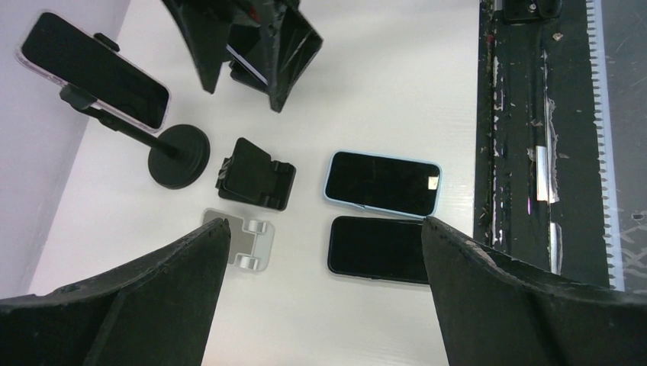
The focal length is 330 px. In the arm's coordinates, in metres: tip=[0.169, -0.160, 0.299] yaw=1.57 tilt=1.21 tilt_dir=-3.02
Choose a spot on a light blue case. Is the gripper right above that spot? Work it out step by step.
Light blue case: pixel (346, 203)
Going straight down, the gripper lands at: (395, 264)
Offset right in the picture ≈ -0.059 m
Offset up in the picture ≈ 0.081 m
Picture right, in the arm's axes = (cos(yaw), sin(yaw)) = (cos(1.57), sin(1.57)) = (0.001, 1.000)
Picture up, in the arm's axes = (-sin(yaw), cos(yaw)) = (-1.000, 0.001)
Move = offset right × picture right + offset up × picture up = -0.059 × (0.001, 1.000) + 0.081 × (-1.000, 0.001) = (-0.081, -0.059) m
Goal = tip + move = (0.169, -0.160) + (-0.081, -0.059) = (0.088, -0.219) m
Distance to move = √((-0.081)² + (-0.059)²) = 0.100 m
Lined up (within 0.02 m)? 0.100 ≥ 0.02, so no
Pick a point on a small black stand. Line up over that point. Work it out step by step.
Small black stand: pixel (255, 177)
Going straight down, the gripper lands at: (395, 264)
Offset right in the picture ≈ -0.170 m
Offset up in the picture ≈ 0.114 m
Picture right, in the arm's axes = (cos(yaw), sin(yaw)) = (cos(1.57), sin(1.57)) = (0.001, 1.000)
Picture up, in the arm's axes = (-sin(yaw), cos(yaw)) = (-1.000, 0.001)
Move = offset right × picture right + offset up × picture up = -0.170 × (0.001, 1.000) + 0.114 × (-1.000, 0.001) = (-0.114, -0.170) m
Goal = tip + move = (0.169, -0.160) + (-0.114, -0.170) = (0.055, -0.330) m
Distance to move = √((-0.114)² + (-0.170)²) = 0.205 m
Already lined up (within 0.02 m)? 0.205 ≥ 0.02, so no
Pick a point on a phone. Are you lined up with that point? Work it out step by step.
Phone: pixel (61, 52)
Going straight down, the gripper lands at: (395, 264)
Offset right in the picture ≈ -0.300 m
Offset up in the picture ≈ 0.207 m
Picture right, in the arm's axes = (cos(yaw), sin(yaw)) = (cos(1.57), sin(1.57)) = (0.001, 1.000)
Picture up, in the arm's axes = (-sin(yaw), cos(yaw)) = (-1.000, 0.001)
Move = offset right × picture right + offset up × picture up = -0.300 × (0.001, 1.000) + 0.207 × (-1.000, 0.001) = (-0.207, -0.300) m
Goal = tip + move = (0.169, -0.160) + (-0.207, -0.300) = (-0.038, -0.460) m
Distance to move = √((-0.207)² + (-0.300)²) = 0.364 m
Lined up (within 0.02 m)? 0.364 ≥ 0.02, so no
